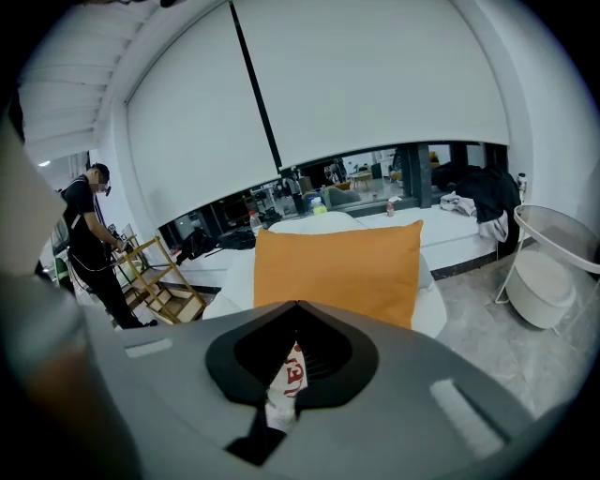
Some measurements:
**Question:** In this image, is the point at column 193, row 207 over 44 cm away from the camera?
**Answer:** yes

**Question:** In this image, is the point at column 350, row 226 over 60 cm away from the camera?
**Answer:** no

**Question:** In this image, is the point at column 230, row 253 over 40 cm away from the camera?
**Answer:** yes

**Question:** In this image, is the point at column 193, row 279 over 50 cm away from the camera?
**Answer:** yes

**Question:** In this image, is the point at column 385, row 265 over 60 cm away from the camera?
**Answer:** no

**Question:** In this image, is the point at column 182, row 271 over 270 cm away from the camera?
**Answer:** no

